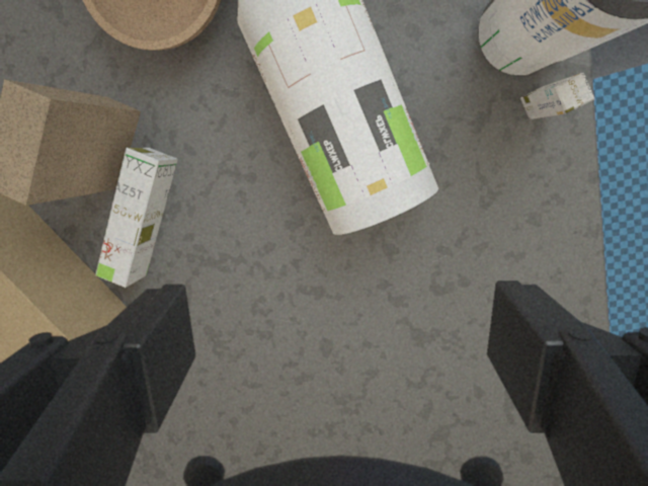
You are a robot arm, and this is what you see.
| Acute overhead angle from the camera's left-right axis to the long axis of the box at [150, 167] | 70° |
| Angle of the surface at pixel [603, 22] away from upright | 0° |
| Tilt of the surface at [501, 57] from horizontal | 90° |
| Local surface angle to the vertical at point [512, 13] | 0° |
